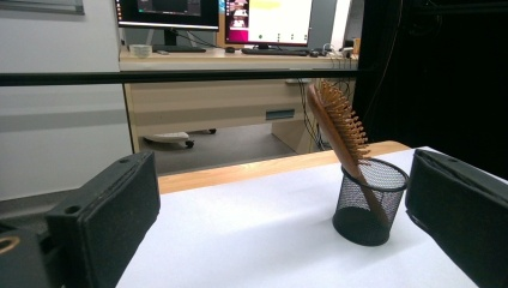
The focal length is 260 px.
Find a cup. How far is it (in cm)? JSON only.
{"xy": [370, 196], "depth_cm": 33.1}
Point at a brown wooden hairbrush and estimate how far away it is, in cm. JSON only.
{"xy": [340, 126], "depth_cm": 30.4}
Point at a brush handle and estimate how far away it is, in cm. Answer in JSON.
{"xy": [348, 162], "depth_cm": 32.1}
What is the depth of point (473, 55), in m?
1.217
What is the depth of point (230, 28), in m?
1.687
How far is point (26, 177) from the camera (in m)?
1.255
